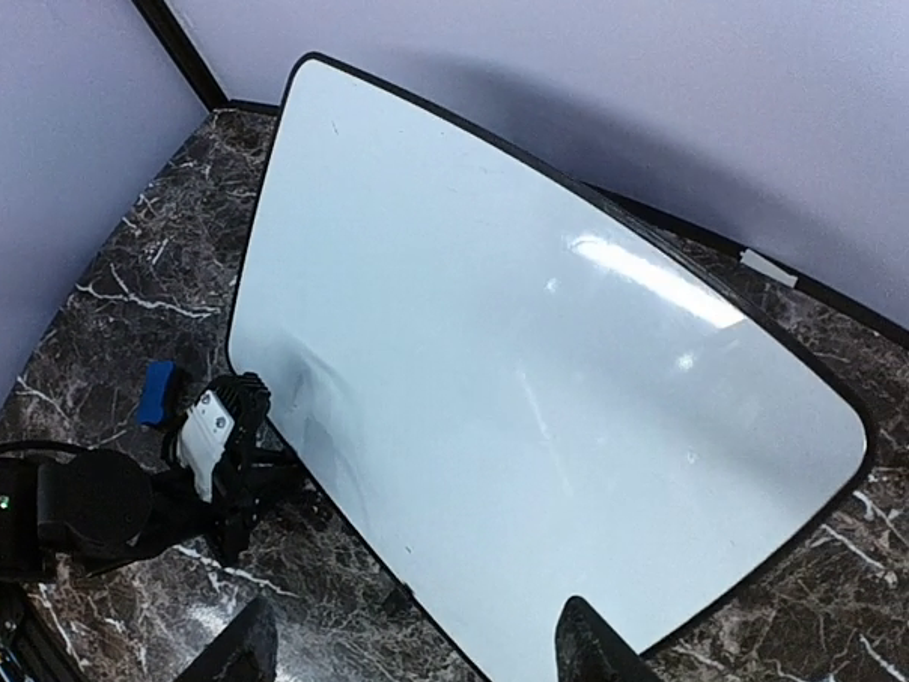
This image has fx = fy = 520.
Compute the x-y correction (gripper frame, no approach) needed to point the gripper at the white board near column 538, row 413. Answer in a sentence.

The sideways and vertical offset from the gripper's axis to the white board near column 538, row 413 is 6.4 centimeters to the right and 5.2 centimeters down.

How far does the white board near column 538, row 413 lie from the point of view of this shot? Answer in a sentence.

The camera is 26.7 centimeters from the white board near column 538, row 413.

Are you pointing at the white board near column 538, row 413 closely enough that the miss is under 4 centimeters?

no

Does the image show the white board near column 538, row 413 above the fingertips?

Yes.

